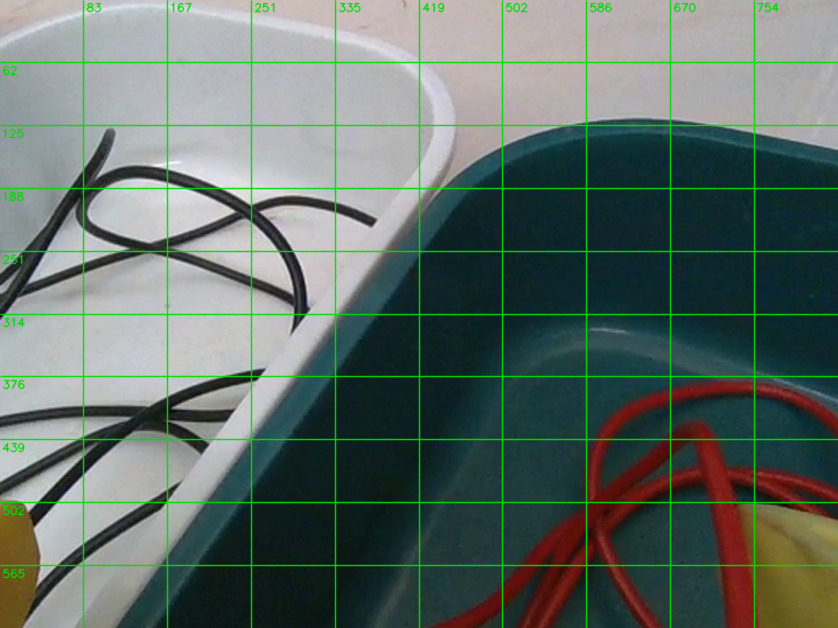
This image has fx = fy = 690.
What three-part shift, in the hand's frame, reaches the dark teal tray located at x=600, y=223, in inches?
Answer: Right: 2.2 in, up: 0.4 in, forward: 3.7 in.
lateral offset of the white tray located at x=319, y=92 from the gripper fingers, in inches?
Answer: Left: 0.7 in.
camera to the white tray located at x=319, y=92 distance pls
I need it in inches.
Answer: 8.4 in.
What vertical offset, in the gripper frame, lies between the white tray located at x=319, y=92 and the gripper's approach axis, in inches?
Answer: Up: 1.2 in.
